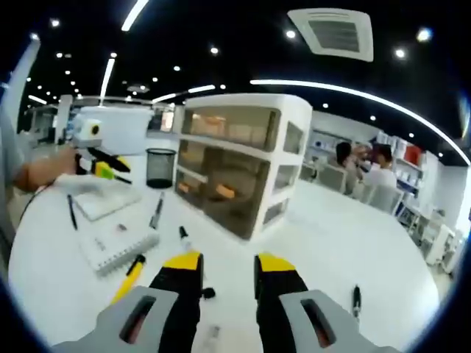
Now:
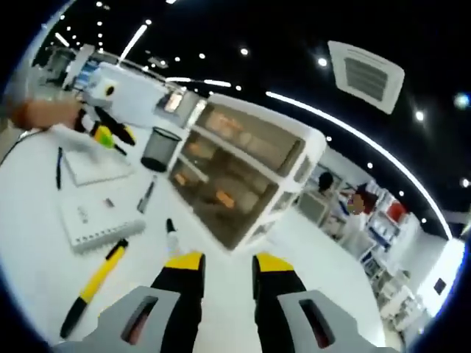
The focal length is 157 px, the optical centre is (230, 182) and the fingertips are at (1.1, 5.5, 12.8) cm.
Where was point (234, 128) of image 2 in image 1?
[216, 123]
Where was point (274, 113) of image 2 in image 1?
[246, 95]
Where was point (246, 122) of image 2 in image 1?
[224, 113]
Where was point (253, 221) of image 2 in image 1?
[258, 205]
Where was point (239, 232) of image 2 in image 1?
[250, 219]
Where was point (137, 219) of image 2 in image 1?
[150, 234]
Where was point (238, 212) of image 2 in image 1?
[241, 201]
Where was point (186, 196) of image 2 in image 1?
[194, 202]
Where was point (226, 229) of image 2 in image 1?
[237, 220]
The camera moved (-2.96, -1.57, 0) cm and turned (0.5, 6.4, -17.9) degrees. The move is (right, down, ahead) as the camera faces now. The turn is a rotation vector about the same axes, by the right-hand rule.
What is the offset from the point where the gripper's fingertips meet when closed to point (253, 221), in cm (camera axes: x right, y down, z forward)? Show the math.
In image 1: (258, 205)
Lens distortion: small
Corrected for the turn = (258, 205) rotated by (-0.5, -6.4, 17.9) degrees = (232, 211)
Parallax in x = 232 - 253 = -21 px
Pixels from centre = 232 - 230 = 2 px
Depth = (focal length * move right - pixels from centre * move ahead) / parallax = (157 * (-2.96) - 2 * 0) / (-21) = (-464.72 - 0) / (-21) = -464.72 / (-21) = 22.1 cm
Right of the camera ~ 3.3 cm
Down from the camera ~ 5.8 cm
From the fingertips = (right, down, depth) - fingertips = (3.3, 5.8, 22.1) - (1.1, 5.5, 12.8) = (2.2, 0.3, 9.3) cm
Between the fingers? no
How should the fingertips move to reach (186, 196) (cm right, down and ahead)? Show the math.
In image 1: (194, 202)
Lens distortion: small
Corrected for the turn = (194, 202) rotated by (-0.5, -6.4, 17.9) degrees = (170, 189)
Parallax in x = 170 - 186 = -16 px
Pixels from centre = 170 - 230 = -60 px
Depth = (focal length * move right - pixels from centre * move ahead) / parallax = (157 * (-2.96) - (-60) * 0) / (-16) = (-464.72 - 0) / (-16) = -464.72 / (-16) = 29.0 cm
Right of the camera ~ -8.5 cm
Down from the camera ~ 2.8 cm
From the fingertips = (right, down, depth) - fingertips = (-8.5, 2.8, 29.0) - (1.1, 5.5, 12.8) = (-9.6, -2.7, 16.2) cm
Between the fingers? no
